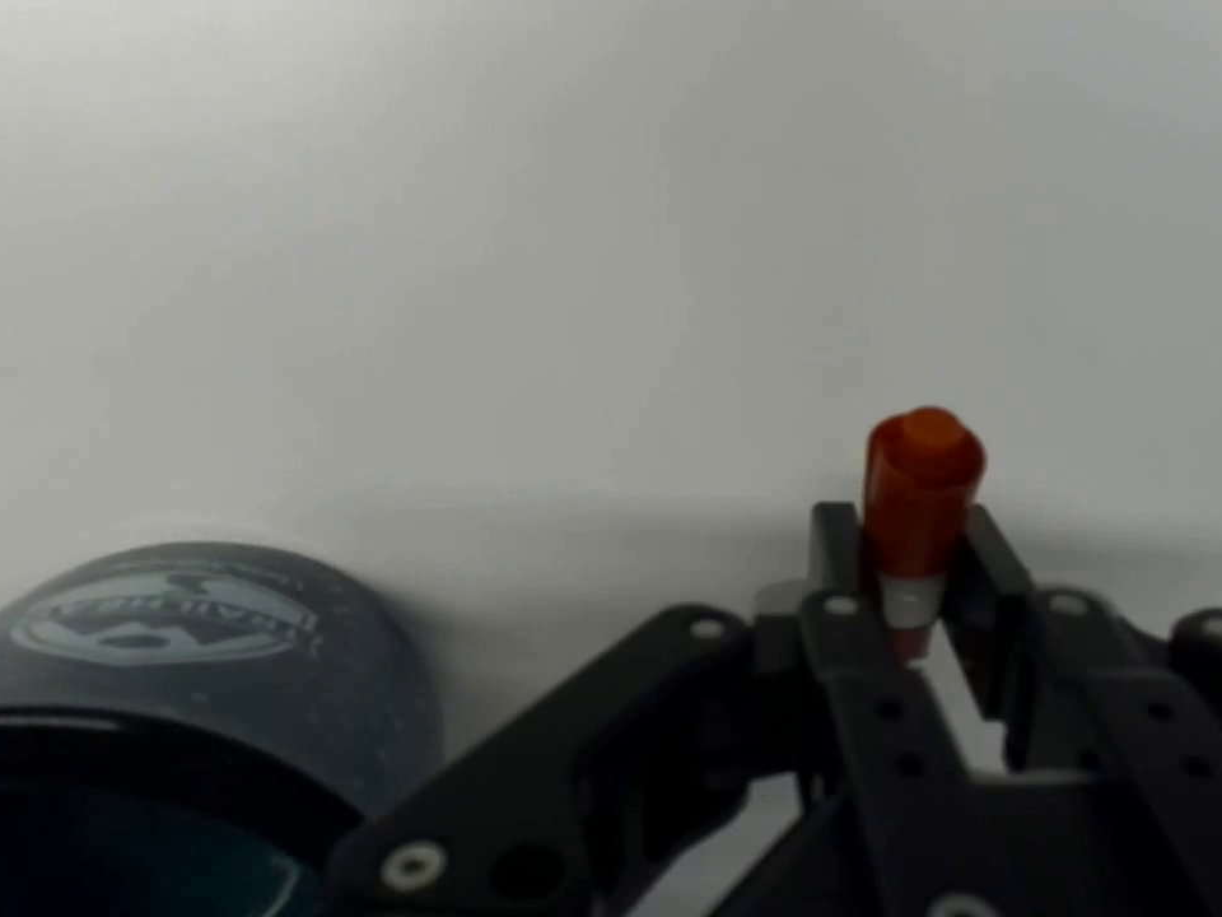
How wide does the cap at <922, 504> measure?
Answer: Roughly 0.7 in.
The length of the cap at <922, 504> is what?
Answer: Roughly 1.1 in.
Let me check the distance from the cap at <922, 504> to the cup at <180, 631>.
Answer: Roughly 4.5 in.
